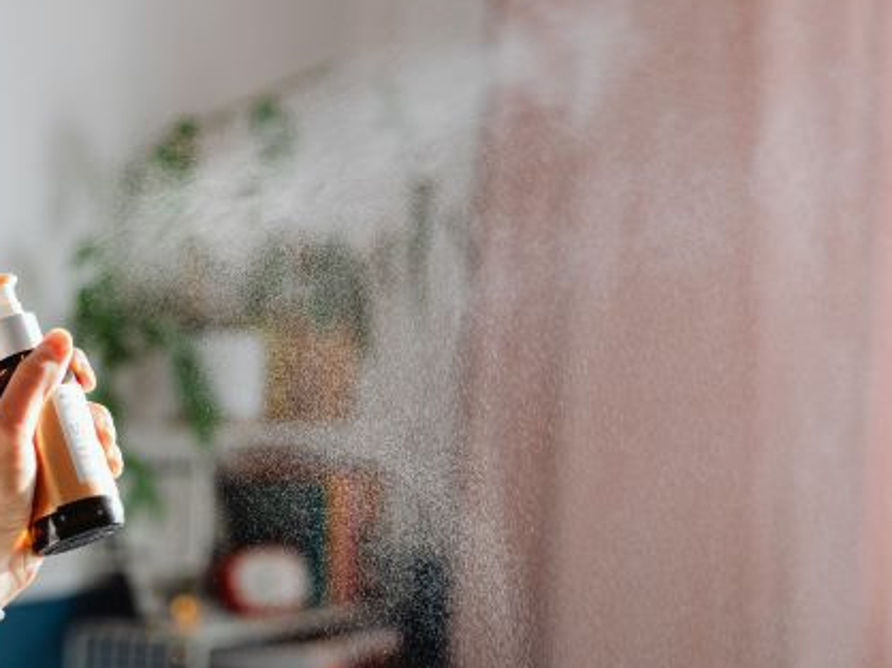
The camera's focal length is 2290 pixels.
Question: What's the range from the camera to the spray nozzle at (x=9, y=323) (feet)?
Answer: 4.1

Question: In the actual world, the pump dispenser at (x=56, y=438) is how far from the spray nozzle at (x=9, y=323) (feet)?
Answer: 0.3

Question: What distance separates the pump dispenser from the camera (feet)?
Answer: 4.0

